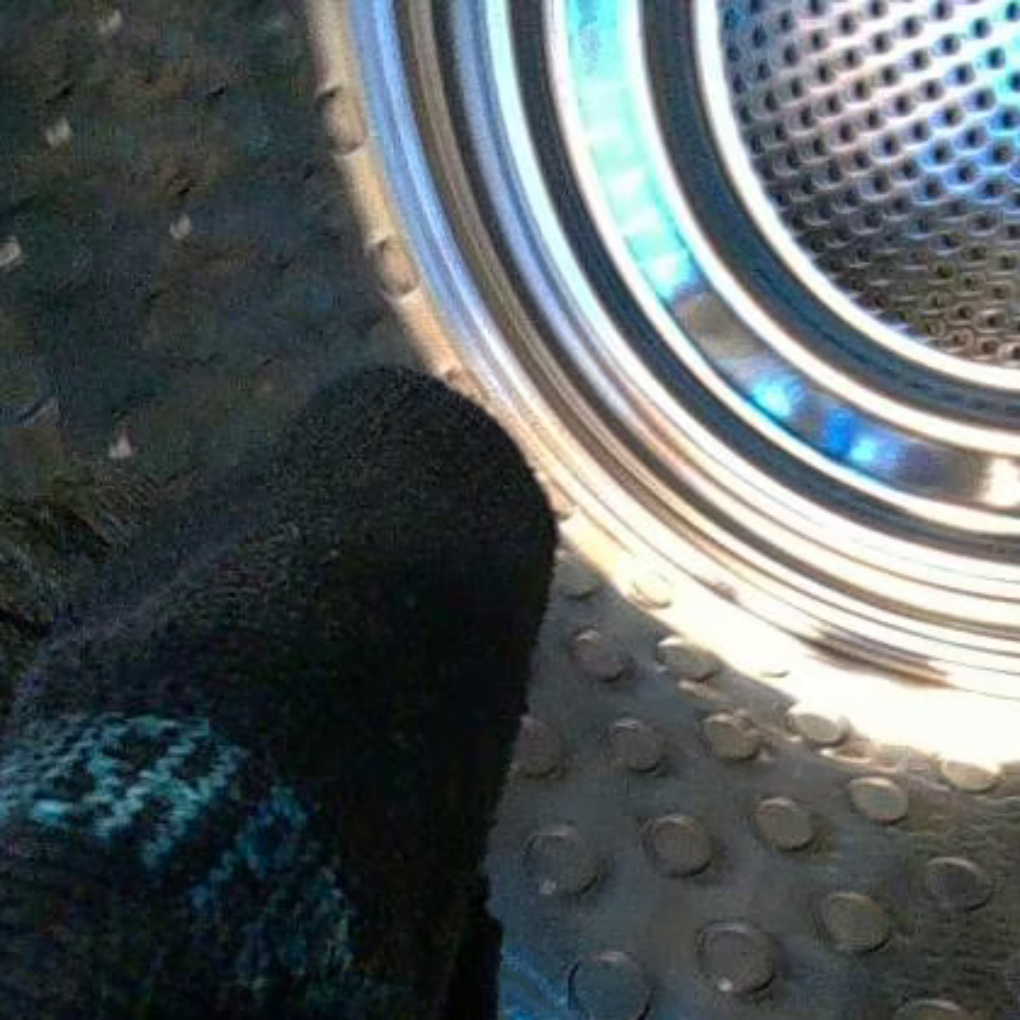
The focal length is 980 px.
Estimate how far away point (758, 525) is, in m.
0.452
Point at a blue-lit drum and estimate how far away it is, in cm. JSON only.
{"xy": [1004, 195], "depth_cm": 42.8}
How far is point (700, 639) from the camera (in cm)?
43.2
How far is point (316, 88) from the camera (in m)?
0.410
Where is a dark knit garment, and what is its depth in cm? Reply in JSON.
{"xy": [205, 853], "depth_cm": 5.6}
